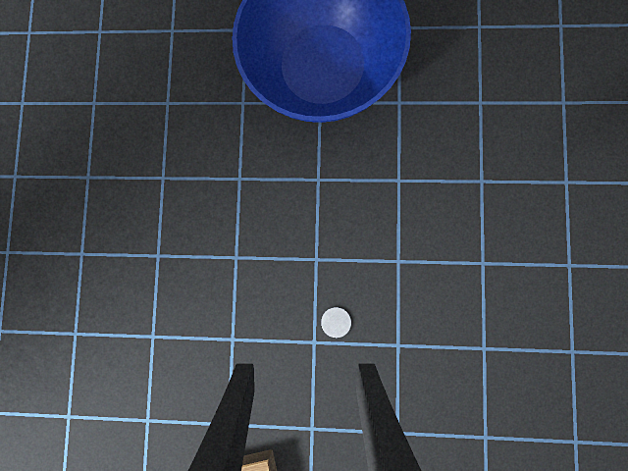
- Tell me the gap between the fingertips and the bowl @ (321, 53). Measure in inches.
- 9.4 in
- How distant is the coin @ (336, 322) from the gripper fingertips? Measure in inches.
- 5.2 in
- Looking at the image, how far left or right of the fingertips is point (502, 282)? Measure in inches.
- 5.3 in right
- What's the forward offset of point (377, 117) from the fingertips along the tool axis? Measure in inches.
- 7.0 in
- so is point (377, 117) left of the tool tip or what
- no
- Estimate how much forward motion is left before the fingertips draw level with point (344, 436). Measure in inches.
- 3.7 in
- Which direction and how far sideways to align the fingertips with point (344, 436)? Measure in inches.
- 1.0 in right
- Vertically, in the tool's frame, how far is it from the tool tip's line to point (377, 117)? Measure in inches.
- 3.7 in up
